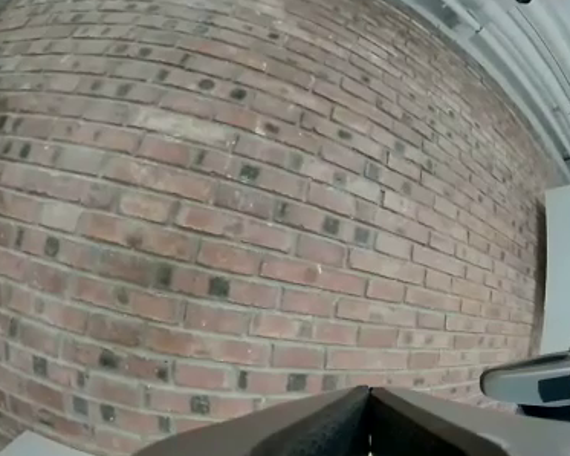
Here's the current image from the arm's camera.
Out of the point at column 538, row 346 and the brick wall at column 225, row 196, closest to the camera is the brick wall at column 225, row 196.
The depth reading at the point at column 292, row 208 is fifty-one centimetres.
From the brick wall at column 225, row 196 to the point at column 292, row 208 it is fourteen centimetres.
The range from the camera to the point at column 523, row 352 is fifty-eight centimetres.
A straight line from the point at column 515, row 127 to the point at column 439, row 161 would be ninety-one centimetres long.
